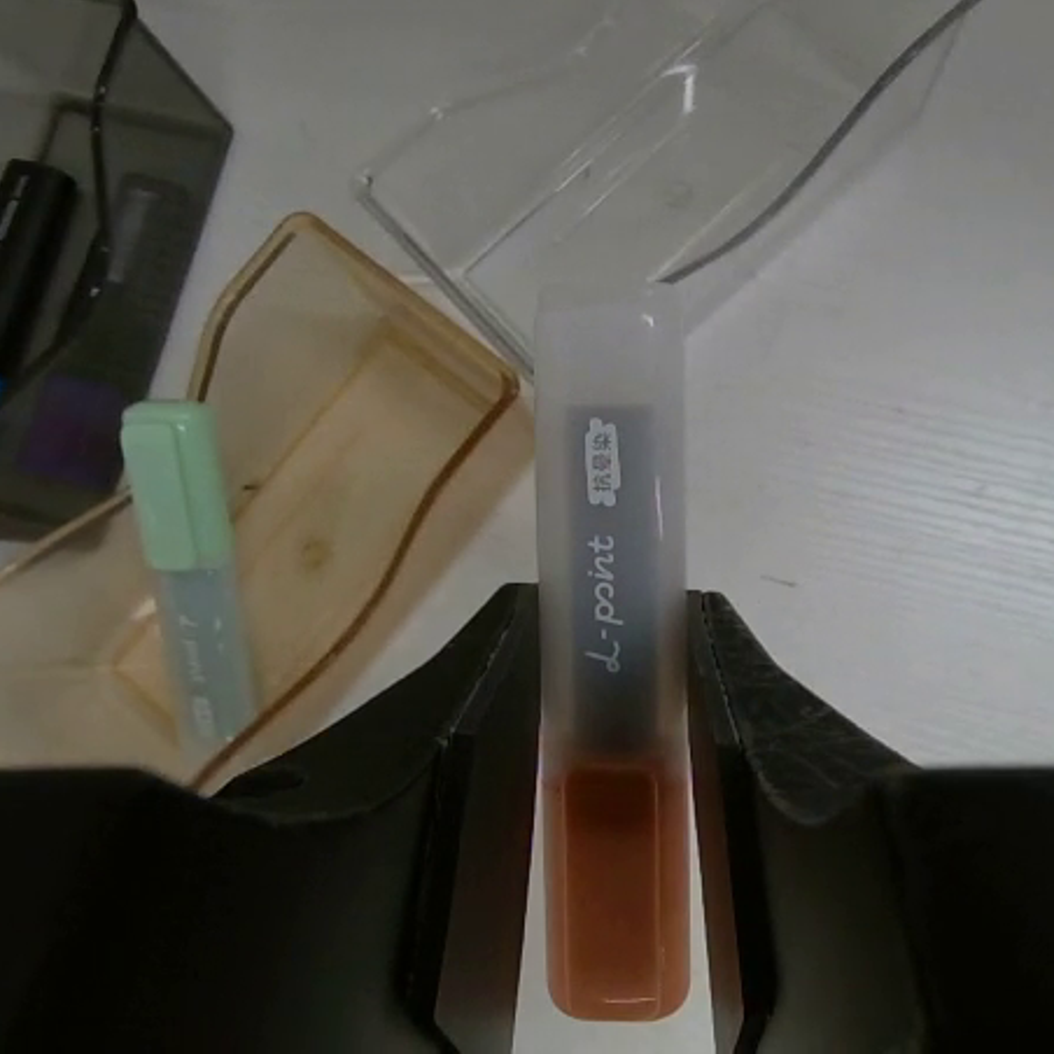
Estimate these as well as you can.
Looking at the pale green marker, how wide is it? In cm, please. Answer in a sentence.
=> The pale green marker has a width of 2.0 cm.
